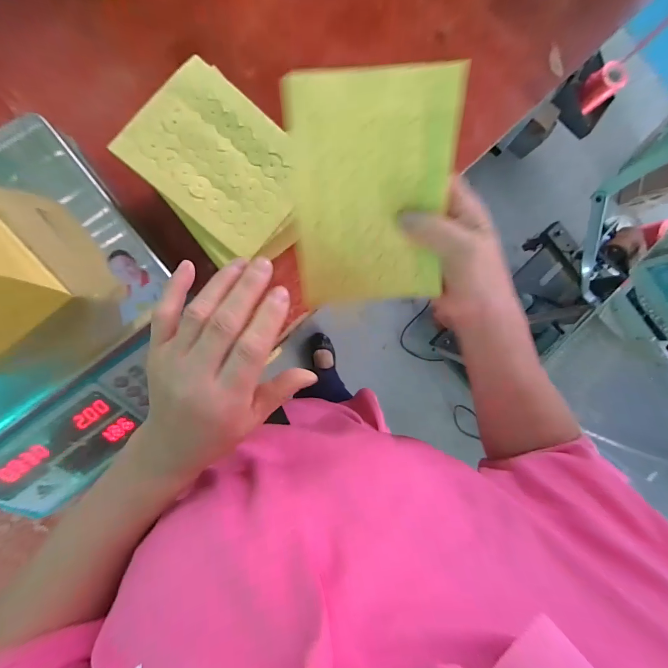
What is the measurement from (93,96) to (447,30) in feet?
1.619

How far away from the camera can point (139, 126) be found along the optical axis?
0.317 m

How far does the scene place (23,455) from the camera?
1.160ft

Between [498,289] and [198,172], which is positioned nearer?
[498,289]

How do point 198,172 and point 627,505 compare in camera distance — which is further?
point 198,172

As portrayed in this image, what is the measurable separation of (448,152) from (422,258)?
78 mm

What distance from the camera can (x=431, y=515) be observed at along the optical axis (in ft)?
0.737

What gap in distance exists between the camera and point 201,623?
180 millimetres

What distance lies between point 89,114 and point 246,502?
518 millimetres

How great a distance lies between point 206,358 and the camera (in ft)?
0.711

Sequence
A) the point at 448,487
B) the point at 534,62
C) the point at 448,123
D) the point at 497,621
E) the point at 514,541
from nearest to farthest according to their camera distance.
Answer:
1. the point at 497,621
2. the point at 514,541
3. the point at 448,123
4. the point at 448,487
5. the point at 534,62

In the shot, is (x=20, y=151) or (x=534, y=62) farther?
(x=534, y=62)

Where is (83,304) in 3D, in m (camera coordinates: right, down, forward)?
(-0.245, -0.029, 0.333)

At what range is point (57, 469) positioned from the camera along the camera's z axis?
1.217 ft

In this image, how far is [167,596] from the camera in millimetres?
201

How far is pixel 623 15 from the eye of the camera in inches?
19.96

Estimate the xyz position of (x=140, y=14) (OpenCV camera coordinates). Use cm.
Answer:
(-25.2, -41.5, 44.2)

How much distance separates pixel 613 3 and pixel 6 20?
828 millimetres

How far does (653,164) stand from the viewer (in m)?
0.457

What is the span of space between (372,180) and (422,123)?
49mm

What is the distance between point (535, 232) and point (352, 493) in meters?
1.402

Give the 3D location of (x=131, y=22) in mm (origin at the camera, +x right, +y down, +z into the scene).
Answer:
(-262, -404, 441)

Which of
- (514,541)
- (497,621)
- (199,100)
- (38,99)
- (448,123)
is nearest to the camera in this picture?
(497,621)
